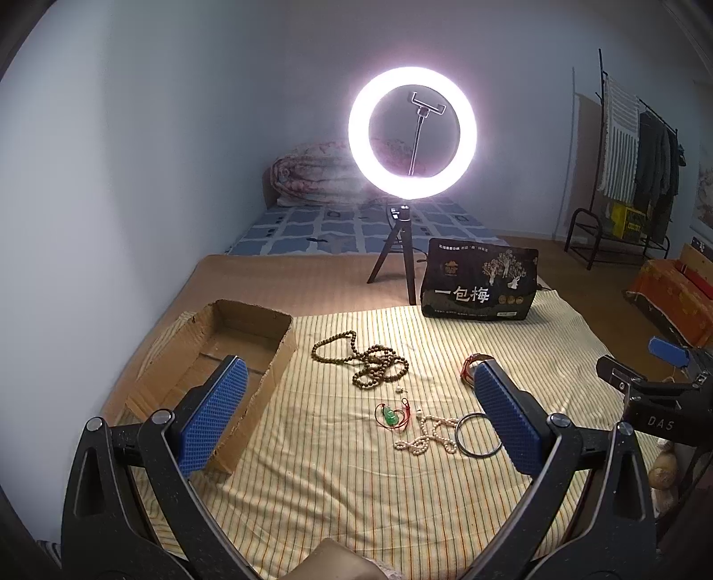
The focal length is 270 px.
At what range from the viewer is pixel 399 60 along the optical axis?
3.977ft

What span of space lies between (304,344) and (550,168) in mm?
2156

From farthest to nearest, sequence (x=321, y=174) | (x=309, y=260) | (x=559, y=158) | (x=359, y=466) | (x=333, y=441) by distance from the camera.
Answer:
1. (x=559, y=158)
2. (x=321, y=174)
3. (x=309, y=260)
4. (x=333, y=441)
5. (x=359, y=466)

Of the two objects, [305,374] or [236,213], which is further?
[236,213]

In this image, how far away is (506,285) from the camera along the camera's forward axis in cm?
48.0

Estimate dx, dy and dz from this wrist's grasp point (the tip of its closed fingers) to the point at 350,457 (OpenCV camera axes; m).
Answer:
(-0.008, 0.175, 0.150)

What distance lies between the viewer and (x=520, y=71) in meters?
1.21

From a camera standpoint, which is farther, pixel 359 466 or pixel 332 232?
pixel 332 232

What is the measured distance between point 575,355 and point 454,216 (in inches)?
35.92

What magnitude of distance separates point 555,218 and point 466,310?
6.615 ft

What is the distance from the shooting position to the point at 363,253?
0.80 metres

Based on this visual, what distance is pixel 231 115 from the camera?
773 millimetres

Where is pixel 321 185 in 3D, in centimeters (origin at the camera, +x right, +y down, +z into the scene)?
(-17.2, -44.9, 122.7)

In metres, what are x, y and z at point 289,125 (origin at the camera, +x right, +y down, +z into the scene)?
(-0.391, -0.899, 1.368)

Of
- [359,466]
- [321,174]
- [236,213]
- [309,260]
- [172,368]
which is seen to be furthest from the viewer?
[321,174]

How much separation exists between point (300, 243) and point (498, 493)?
2.673 feet

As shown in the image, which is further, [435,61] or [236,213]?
[435,61]

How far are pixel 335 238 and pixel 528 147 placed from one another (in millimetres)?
1651

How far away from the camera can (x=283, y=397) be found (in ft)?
1.16

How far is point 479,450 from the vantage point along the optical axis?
27.6 cm

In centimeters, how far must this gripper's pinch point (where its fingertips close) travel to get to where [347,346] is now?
33.0

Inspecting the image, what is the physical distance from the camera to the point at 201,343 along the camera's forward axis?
40.9 cm

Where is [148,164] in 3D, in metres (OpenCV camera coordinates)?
(-0.443, -0.248, 0.417)

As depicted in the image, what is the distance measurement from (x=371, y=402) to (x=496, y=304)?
30.7 cm

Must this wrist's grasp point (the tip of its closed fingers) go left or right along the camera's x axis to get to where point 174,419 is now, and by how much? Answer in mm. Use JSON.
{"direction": "left", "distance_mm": 57}

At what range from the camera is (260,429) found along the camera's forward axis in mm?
306

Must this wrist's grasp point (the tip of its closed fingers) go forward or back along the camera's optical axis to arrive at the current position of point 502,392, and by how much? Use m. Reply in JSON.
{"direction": "back", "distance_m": 0.049}
